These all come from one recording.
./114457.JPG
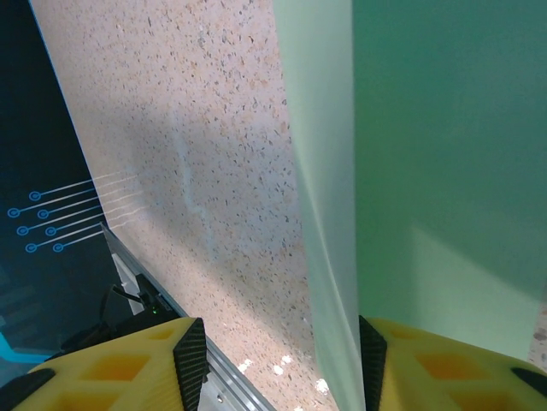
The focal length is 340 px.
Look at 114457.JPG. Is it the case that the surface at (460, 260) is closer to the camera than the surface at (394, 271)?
yes
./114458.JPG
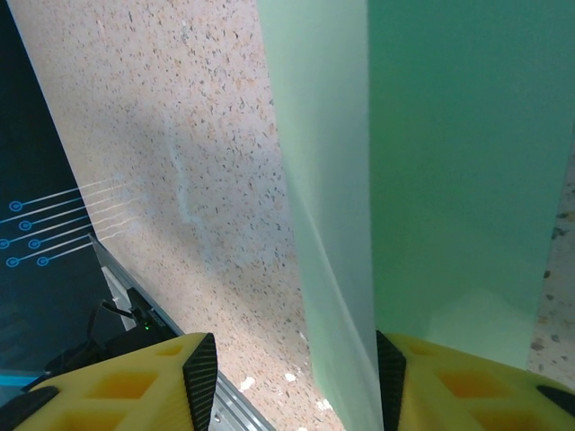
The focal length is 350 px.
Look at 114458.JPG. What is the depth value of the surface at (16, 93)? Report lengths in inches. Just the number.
21
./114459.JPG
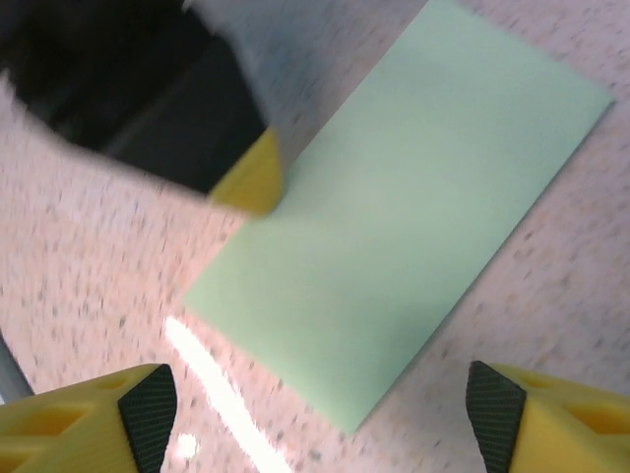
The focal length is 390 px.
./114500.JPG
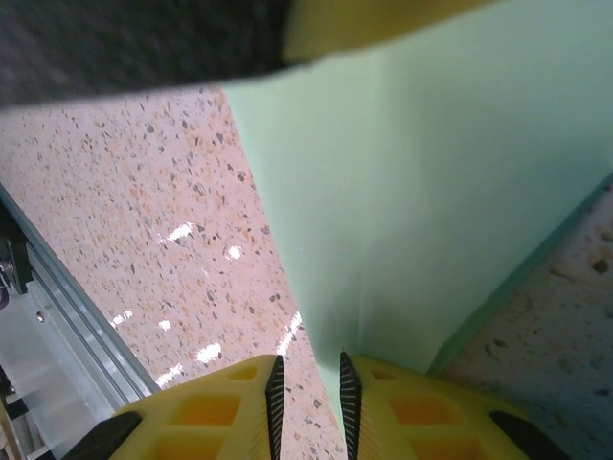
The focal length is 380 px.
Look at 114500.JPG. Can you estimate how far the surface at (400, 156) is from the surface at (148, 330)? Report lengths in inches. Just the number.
6
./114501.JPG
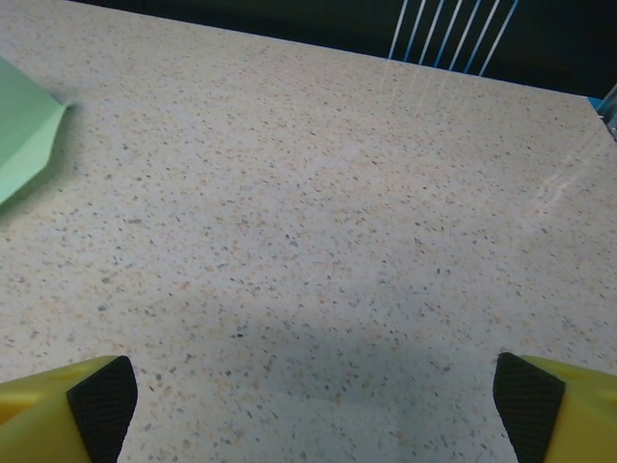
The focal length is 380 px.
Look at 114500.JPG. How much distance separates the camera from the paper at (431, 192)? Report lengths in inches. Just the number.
3
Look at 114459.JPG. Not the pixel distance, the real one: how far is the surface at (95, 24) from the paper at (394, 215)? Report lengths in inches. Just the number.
5
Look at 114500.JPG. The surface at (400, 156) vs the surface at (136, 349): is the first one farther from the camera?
no
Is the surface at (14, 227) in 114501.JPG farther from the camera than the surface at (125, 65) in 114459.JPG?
yes
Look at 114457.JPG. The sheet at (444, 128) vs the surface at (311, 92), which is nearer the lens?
sheet at (444, 128)
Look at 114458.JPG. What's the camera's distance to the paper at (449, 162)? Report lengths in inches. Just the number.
4
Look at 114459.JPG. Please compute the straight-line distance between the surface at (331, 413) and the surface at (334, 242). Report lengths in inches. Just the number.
3
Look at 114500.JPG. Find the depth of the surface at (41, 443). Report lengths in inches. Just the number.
26
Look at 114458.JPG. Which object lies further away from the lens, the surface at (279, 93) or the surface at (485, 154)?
surface at (279, 93)
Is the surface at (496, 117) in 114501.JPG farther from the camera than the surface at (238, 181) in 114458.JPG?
yes
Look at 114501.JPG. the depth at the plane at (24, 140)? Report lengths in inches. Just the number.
11
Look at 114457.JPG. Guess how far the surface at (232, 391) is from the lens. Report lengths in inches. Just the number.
14
